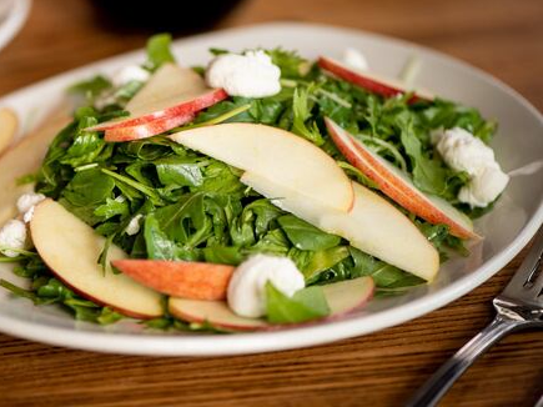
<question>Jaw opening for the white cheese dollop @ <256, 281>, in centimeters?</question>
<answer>~2.5 centimeters</answer>
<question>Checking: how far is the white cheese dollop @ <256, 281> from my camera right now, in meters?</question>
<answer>~0.452 meters</answer>
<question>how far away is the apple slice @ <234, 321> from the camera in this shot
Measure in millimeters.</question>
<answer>~451 millimeters</answer>
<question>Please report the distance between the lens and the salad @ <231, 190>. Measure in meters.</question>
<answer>~0.492 meters</answer>
